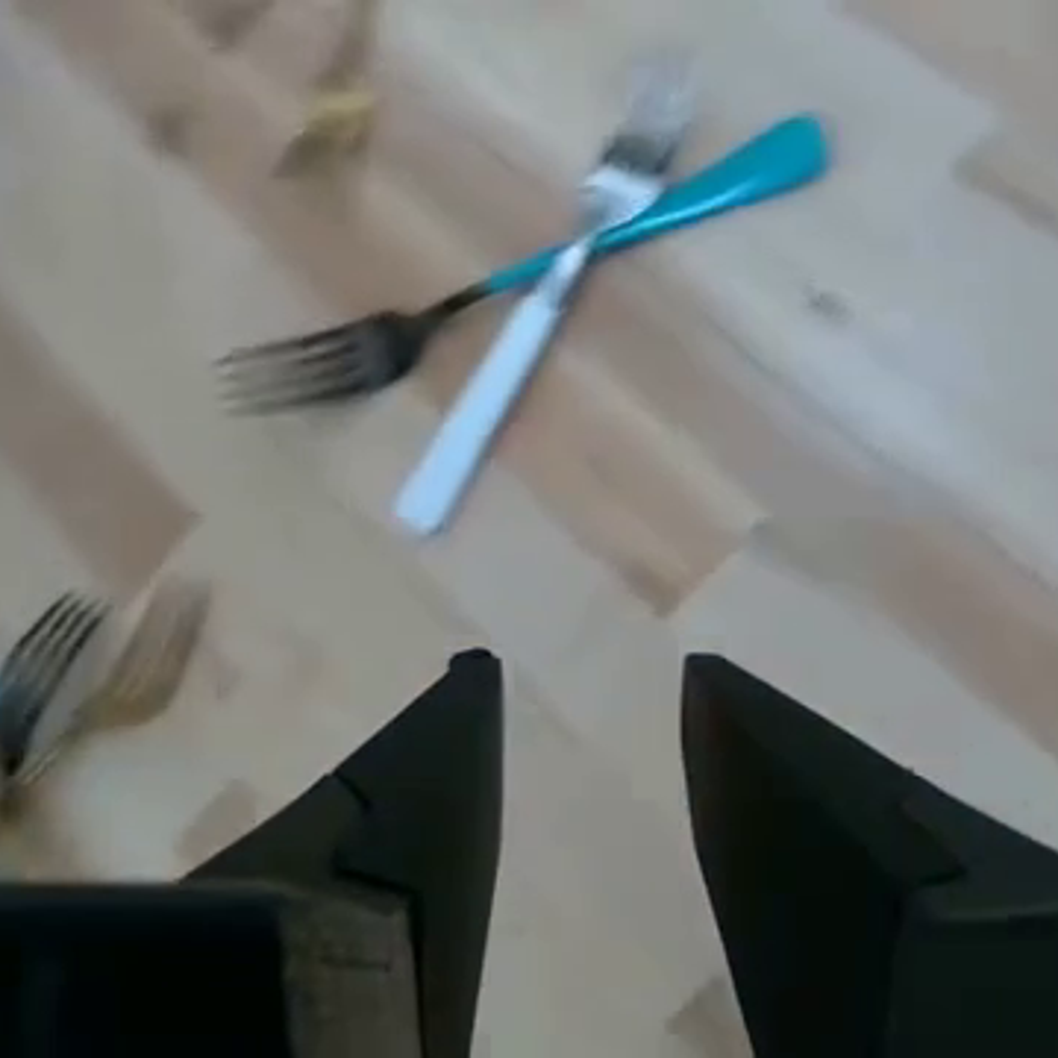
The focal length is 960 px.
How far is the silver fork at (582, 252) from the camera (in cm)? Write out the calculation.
Physical size ≈ 17.1 cm
Edges: (421, 533), (687, 69)
Size in the image = √((687 − 421)² + (533 − 69)²) = 535 px
Depth = focal length × physical size / size in the image = 960 × 17.1 / 535 = 30.7 cm
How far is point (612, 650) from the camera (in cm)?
29.4
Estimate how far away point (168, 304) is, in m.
0.357
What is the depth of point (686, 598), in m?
0.288
